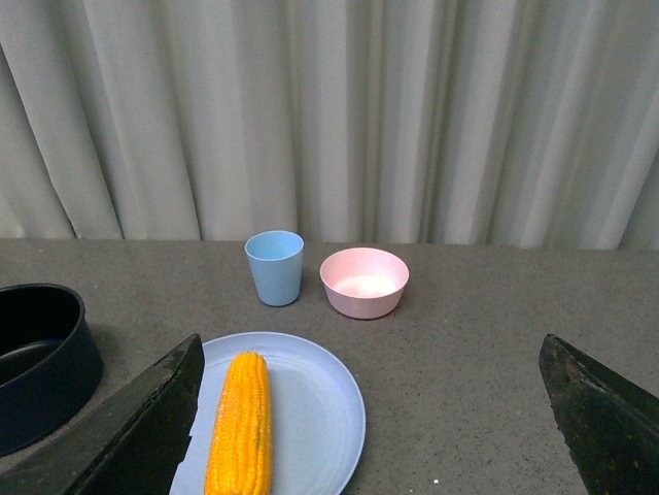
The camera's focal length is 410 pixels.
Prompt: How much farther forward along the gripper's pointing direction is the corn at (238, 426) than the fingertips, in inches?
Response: 5.8 inches

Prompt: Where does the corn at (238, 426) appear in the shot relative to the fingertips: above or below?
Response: below

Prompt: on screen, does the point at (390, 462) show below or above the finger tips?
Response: below

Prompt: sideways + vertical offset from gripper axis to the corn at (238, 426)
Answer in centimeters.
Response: left: 8.5 centimeters, down: 22.7 centimeters

